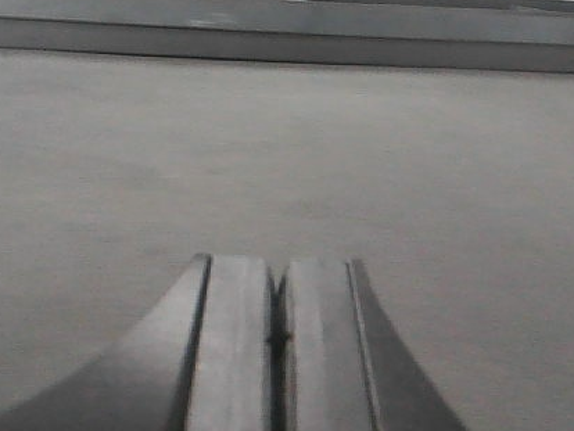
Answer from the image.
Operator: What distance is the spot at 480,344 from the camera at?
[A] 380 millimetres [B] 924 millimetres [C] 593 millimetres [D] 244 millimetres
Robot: [A]
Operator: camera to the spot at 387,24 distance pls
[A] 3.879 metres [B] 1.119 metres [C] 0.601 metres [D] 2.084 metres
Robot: [B]
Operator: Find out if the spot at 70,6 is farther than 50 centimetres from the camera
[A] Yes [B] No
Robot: [A]
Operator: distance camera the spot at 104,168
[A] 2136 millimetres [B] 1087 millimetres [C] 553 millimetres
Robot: [C]
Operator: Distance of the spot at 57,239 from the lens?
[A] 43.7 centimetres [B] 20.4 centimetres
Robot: [A]
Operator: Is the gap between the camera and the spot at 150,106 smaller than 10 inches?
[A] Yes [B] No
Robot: [B]
